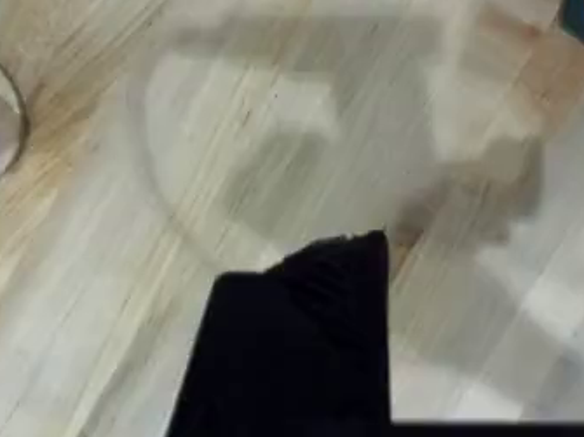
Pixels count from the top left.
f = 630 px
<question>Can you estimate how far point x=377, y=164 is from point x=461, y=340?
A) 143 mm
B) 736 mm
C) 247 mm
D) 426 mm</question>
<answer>A</answer>
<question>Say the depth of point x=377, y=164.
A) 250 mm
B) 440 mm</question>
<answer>B</answer>
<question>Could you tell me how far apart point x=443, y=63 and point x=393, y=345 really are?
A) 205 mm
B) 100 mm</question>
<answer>A</answer>
